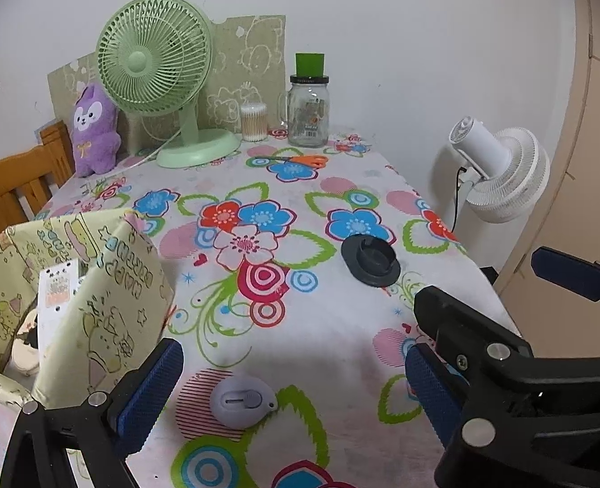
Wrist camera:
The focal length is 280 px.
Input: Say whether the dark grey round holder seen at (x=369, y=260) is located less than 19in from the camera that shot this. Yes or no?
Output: Yes
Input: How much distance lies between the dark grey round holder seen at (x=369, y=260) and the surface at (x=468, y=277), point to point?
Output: It's about 4.6in.
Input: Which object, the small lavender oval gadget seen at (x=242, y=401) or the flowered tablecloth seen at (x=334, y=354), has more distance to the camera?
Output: The flowered tablecloth is more distant.
